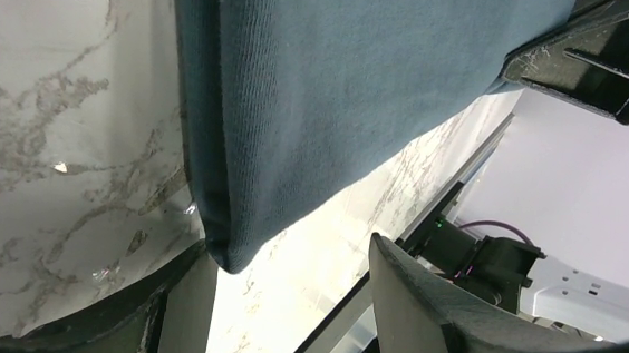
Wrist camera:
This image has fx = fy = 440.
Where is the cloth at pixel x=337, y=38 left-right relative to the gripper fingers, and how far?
Should be 1.3 cm right.
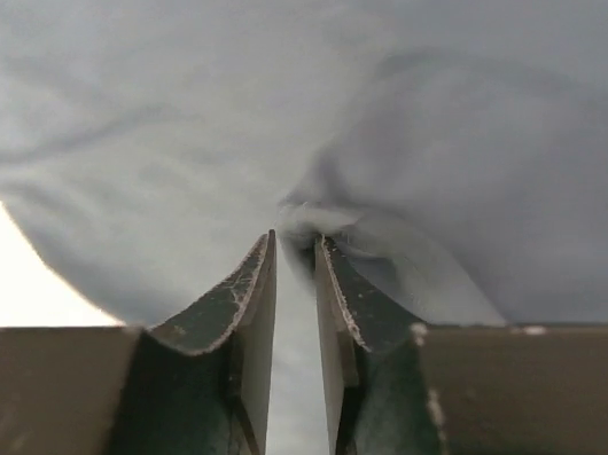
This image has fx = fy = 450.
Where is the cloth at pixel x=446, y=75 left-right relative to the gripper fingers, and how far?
Should be 5.9 cm right.
